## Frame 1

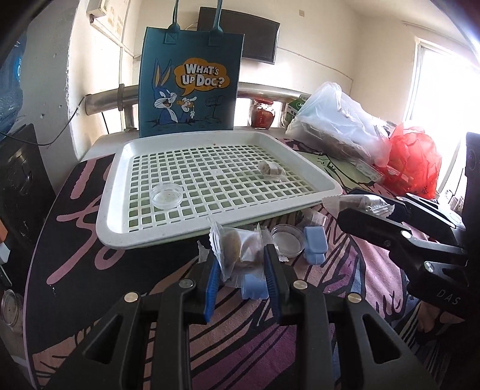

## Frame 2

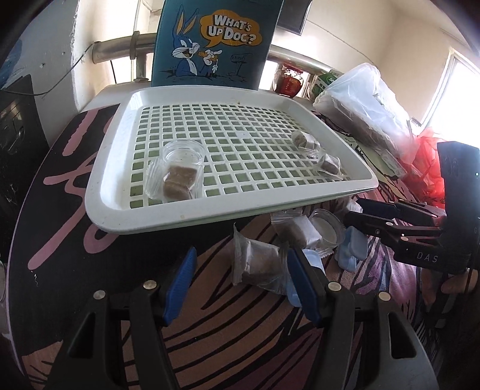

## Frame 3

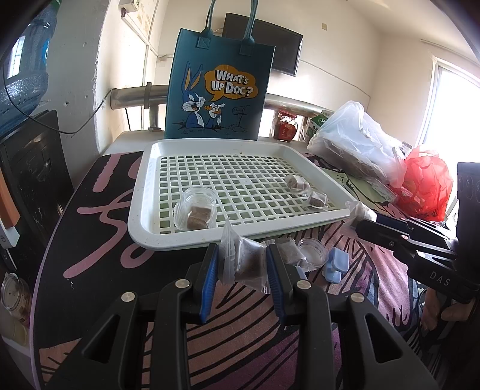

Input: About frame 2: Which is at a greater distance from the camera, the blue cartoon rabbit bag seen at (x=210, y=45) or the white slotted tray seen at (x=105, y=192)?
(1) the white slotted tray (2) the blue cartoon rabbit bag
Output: (2) the blue cartoon rabbit bag
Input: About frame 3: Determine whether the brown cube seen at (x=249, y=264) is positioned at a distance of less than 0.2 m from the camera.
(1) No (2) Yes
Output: (2) Yes
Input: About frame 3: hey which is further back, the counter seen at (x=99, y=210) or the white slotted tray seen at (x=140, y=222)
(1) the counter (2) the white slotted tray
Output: (1) the counter
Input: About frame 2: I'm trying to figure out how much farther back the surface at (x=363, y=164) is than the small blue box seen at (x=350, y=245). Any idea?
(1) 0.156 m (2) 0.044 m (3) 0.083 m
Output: (3) 0.083 m
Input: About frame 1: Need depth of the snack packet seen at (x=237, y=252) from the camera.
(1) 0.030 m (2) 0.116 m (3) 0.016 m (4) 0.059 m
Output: (2) 0.116 m
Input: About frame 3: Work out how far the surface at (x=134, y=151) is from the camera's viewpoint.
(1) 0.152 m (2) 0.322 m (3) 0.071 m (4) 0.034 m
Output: (2) 0.322 m
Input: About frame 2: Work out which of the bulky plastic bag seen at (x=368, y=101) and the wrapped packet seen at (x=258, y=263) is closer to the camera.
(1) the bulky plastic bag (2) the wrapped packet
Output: (2) the wrapped packet
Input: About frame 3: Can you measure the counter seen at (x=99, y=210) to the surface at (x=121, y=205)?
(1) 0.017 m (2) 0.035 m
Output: (2) 0.035 m
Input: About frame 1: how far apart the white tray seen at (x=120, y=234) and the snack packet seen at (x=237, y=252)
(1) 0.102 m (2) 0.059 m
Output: (1) 0.102 m
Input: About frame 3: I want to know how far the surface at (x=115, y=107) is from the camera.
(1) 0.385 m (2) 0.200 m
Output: (1) 0.385 m
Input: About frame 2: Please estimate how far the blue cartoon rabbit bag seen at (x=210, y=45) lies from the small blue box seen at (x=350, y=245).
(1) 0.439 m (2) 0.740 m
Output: (1) 0.439 m
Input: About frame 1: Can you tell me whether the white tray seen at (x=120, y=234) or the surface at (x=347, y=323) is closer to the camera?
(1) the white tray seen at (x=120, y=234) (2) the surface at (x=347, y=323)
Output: (2) the surface at (x=347, y=323)
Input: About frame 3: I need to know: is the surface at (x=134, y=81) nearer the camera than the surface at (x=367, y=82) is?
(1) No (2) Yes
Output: (2) Yes
